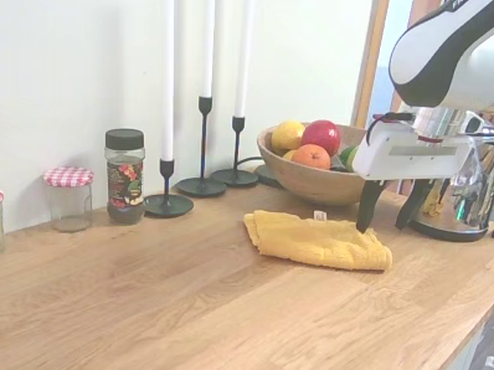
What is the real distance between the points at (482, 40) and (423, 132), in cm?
19.2
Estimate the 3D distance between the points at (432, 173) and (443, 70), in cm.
25.6
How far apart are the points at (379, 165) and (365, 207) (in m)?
0.090
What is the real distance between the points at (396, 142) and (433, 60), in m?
0.168
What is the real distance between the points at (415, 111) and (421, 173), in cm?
10.7
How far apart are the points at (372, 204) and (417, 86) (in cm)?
23.1
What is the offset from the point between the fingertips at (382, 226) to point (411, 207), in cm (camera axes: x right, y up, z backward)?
4.2, 3.0, 1.0
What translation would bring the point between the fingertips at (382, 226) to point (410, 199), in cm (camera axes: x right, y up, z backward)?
4.1, 4.4, 0.9
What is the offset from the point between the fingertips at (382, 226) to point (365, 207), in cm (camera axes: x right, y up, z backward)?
-4.2, 2.9, 3.7
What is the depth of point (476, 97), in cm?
55.2
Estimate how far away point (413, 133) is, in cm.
68.2
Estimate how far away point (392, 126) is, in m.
0.676
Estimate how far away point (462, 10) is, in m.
0.491
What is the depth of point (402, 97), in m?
0.575
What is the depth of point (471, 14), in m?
0.481
